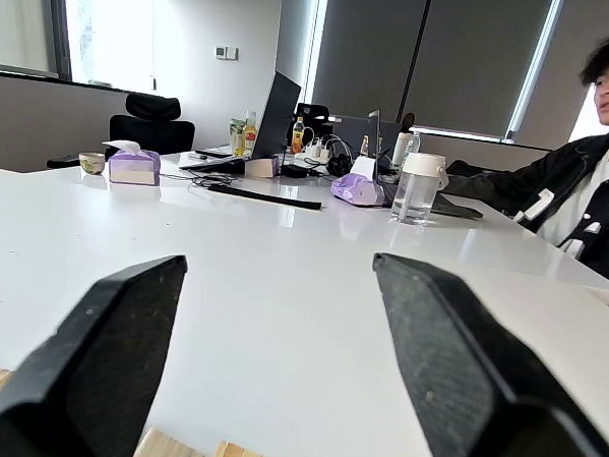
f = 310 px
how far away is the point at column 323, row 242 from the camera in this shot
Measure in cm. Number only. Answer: 51.2
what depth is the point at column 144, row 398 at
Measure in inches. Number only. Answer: 2.8
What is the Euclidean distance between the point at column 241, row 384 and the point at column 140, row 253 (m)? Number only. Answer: 0.243
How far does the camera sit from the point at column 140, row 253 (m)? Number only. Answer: 0.381
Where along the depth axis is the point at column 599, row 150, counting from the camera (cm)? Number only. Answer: 84.4
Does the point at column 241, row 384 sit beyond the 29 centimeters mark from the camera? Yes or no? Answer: No
